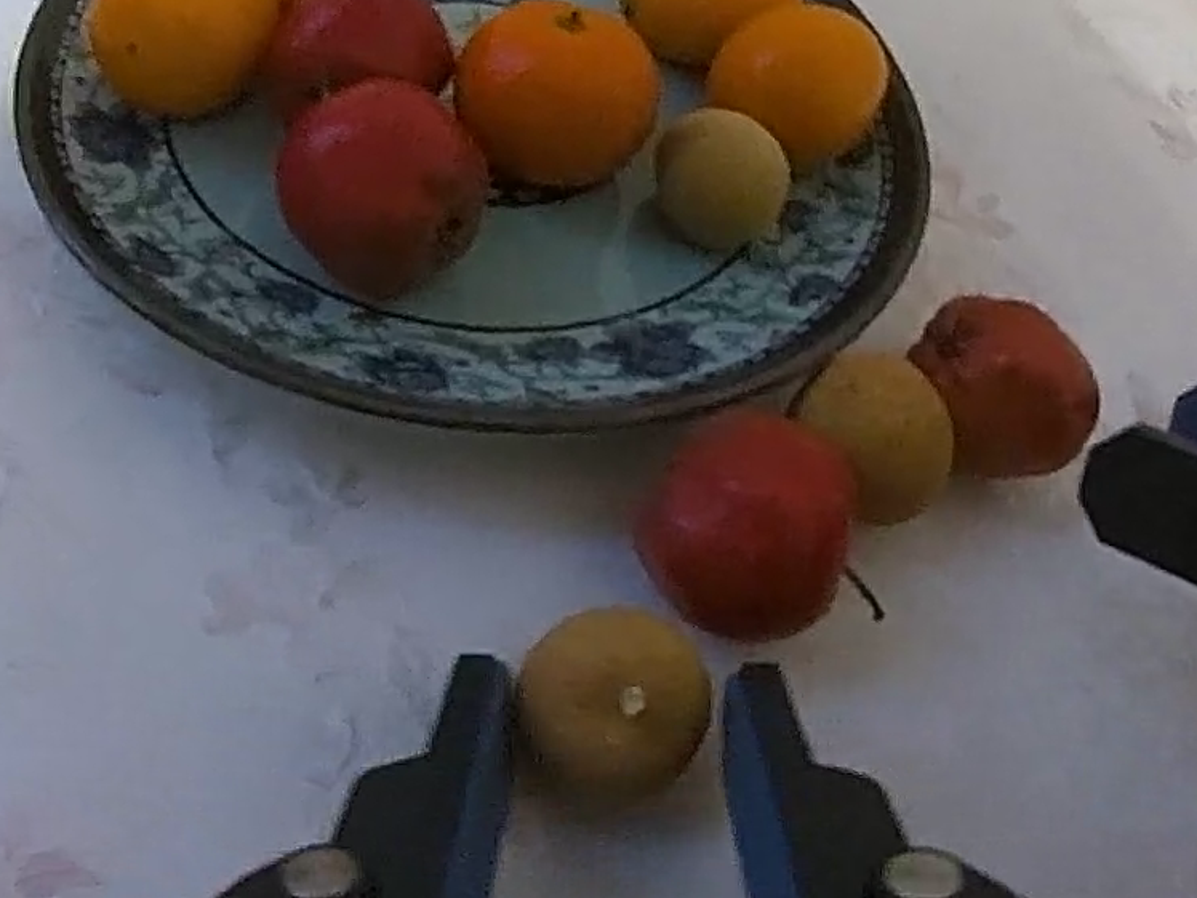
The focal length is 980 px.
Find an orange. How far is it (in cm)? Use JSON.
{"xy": [181, 18], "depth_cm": 14.1}
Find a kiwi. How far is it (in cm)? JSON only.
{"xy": [608, 689], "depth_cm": 11.2}
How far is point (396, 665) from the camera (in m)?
0.13
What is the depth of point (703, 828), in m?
0.13
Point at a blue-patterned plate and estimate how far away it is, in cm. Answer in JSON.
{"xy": [572, 320], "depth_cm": 15.9}
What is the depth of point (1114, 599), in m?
0.16
